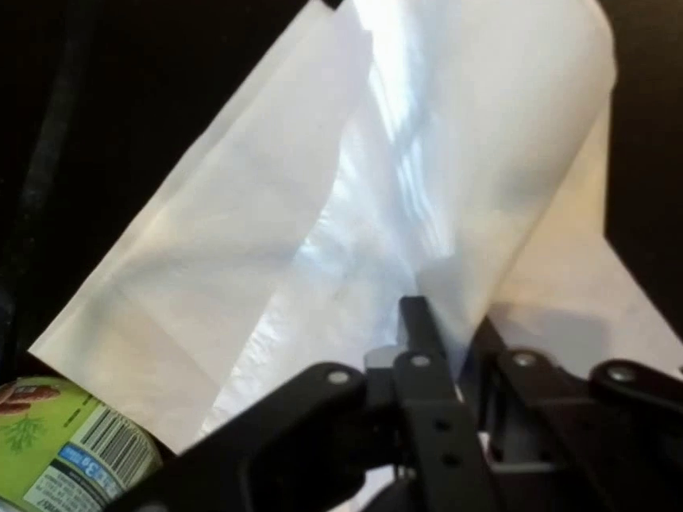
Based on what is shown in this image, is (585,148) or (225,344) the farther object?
(225,344)

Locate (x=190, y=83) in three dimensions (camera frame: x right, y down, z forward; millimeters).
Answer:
(-47, -54, 183)

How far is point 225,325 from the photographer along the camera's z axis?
21.2 cm

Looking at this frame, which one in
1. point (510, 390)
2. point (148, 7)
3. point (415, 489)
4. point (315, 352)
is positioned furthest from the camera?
point (315, 352)

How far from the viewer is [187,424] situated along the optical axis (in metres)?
0.232

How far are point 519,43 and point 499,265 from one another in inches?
2.28

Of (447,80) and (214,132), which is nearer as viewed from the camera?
(447,80)

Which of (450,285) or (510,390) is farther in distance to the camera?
(450,285)

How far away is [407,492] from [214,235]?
0.130 m

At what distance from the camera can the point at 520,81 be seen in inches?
6.05

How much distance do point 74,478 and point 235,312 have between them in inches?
3.15

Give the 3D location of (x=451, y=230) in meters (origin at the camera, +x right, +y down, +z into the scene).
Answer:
(0.031, -0.007, 0.162)

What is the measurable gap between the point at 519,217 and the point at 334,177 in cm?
5.7

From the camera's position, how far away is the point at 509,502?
0.084 metres

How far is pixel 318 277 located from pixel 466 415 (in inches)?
3.97

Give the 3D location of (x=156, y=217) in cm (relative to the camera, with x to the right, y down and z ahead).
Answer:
(-6.4, -1.3, 20.2)

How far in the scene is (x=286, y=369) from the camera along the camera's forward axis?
21.0cm

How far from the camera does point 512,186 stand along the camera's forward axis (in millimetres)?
159

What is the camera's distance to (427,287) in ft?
0.542

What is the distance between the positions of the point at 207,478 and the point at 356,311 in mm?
106

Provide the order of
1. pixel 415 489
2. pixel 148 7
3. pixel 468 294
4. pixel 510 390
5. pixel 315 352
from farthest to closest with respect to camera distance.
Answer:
pixel 315 352
pixel 148 7
pixel 468 294
pixel 510 390
pixel 415 489

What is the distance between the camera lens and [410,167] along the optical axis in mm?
171

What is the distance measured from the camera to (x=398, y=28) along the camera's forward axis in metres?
0.163
